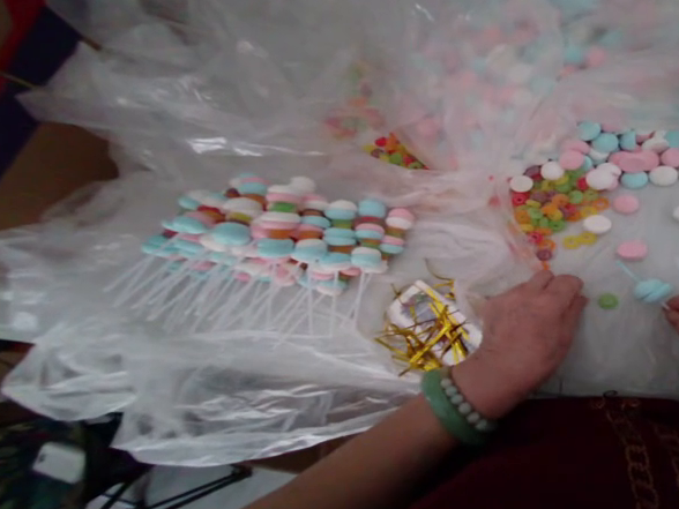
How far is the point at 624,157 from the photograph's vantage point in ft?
0.90

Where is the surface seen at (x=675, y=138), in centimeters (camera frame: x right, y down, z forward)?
(30.6, -14.9, 26.0)

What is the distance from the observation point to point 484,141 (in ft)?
1.13

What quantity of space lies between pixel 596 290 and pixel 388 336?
0.22 metres

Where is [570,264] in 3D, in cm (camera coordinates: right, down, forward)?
(21.0, 1.6, 31.0)

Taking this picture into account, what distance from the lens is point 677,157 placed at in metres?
0.26

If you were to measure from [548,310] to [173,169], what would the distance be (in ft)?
1.36

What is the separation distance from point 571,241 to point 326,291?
0.27m

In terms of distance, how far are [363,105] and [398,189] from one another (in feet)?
0.64

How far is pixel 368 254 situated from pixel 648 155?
0.31 metres

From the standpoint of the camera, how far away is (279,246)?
393 millimetres

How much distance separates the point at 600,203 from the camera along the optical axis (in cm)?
30.3

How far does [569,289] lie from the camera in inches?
10.17

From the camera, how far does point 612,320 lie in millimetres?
277

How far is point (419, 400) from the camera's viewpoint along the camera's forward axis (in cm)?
29.4

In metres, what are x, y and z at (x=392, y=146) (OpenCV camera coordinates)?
(0.056, -0.172, 0.450)

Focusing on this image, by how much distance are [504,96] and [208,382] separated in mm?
448

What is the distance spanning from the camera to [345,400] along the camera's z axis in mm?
365
